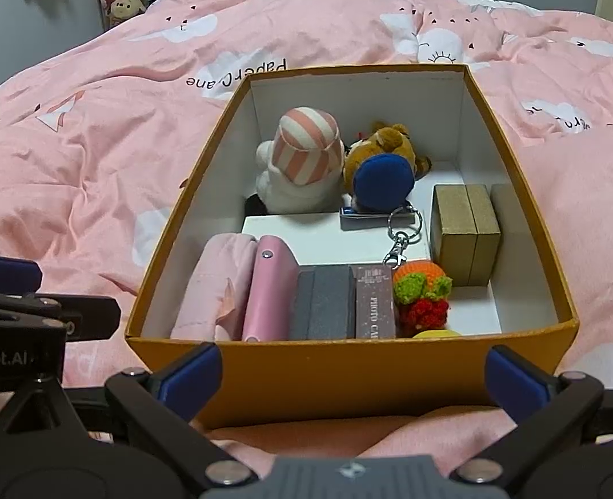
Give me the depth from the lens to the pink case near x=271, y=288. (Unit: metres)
0.256 metres.
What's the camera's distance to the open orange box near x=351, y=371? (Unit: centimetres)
19.0 centimetres.
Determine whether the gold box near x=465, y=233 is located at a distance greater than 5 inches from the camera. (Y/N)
Y.
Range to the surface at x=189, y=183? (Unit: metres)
0.276 metres.
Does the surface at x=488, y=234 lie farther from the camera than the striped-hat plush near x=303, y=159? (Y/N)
N.
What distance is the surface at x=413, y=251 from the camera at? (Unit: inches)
12.6 inches.
